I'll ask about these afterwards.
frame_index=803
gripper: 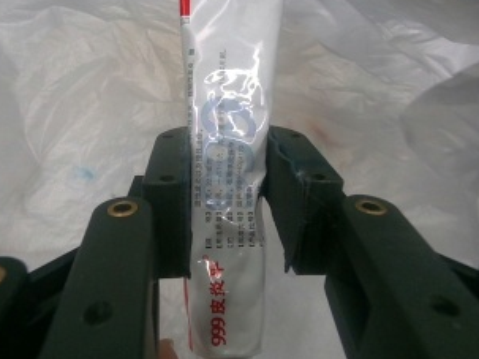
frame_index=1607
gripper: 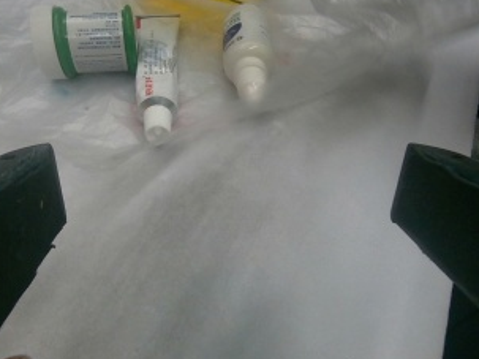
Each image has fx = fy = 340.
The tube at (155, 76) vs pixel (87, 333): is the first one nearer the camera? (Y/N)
N
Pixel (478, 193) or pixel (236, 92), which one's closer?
pixel (478, 193)
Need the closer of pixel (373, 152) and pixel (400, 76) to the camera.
pixel (373, 152)
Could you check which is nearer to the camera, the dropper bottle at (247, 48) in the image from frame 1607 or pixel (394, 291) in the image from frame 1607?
pixel (394, 291) in the image from frame 1607
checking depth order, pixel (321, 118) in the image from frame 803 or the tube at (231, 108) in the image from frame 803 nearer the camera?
tube at (231, 108) in the image from frame 803
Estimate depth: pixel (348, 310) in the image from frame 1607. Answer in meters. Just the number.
0.142
